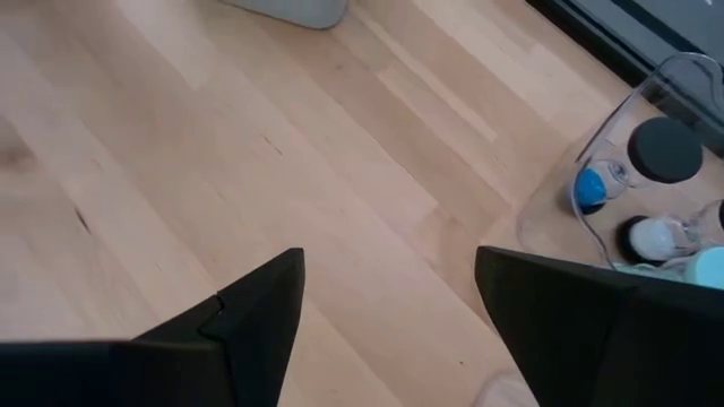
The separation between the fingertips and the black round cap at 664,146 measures 24.2 cm.
